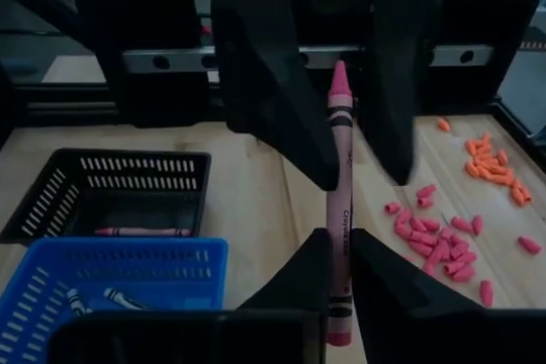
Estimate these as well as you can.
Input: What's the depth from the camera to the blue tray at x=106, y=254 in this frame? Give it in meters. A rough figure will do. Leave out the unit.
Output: 0.28
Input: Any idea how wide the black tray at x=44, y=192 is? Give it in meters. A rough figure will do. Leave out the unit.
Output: 0.08
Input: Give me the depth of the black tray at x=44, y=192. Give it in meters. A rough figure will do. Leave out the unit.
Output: 0.31
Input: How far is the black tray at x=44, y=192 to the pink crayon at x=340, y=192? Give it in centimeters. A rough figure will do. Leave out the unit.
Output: 33
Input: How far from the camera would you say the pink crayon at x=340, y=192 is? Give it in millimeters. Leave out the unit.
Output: 102
